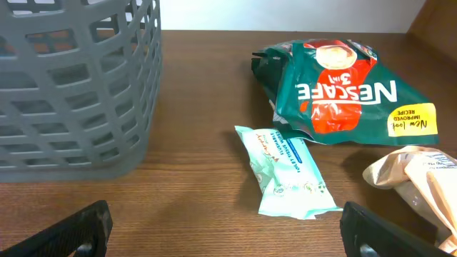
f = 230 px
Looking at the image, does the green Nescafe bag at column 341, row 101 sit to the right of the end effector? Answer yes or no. yes
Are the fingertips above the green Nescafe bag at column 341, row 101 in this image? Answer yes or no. no
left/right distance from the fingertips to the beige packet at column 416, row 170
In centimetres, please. right: 17.7 centimetres
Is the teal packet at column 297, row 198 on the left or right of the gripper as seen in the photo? right
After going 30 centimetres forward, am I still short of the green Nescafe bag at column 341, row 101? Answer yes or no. no
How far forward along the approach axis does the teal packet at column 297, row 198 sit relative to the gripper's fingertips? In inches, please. 3.7 inches
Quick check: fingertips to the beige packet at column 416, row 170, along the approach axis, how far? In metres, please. 0.108 metres
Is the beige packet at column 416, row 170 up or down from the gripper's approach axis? down
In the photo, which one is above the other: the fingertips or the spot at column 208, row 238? the fingertips
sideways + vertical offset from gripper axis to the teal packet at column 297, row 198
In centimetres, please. right: 6.4 centimetres and down: 7.6 centimetres
